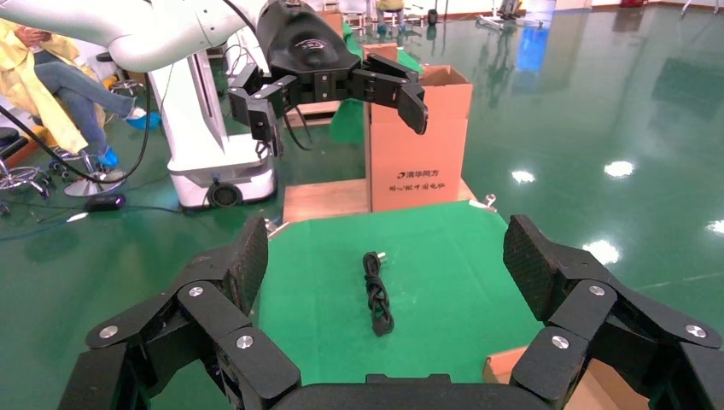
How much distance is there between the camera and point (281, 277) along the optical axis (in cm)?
79.4

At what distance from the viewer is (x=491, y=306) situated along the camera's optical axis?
707 millimetres

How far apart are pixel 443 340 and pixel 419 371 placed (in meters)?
0.074

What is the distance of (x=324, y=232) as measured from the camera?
3.018ft

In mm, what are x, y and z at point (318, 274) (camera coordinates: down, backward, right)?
(140, -797, -97)

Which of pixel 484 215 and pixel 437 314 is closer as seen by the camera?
pixel 437 314

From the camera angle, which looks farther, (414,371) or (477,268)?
(477,268)

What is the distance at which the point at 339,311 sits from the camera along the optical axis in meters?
0.712

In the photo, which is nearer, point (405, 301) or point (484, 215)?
point (405, 301)

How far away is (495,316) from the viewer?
2.251 feet

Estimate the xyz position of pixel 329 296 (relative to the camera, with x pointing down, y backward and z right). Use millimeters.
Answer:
(175, -743, -70)

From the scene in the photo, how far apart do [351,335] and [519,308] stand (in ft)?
1.048

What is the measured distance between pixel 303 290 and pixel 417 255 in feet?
0.862

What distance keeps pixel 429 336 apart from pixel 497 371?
13.1cm

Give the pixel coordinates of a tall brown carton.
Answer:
(418,141)

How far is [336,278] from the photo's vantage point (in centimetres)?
78.6

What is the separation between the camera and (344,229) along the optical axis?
926mm

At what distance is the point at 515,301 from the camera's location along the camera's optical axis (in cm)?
71.5
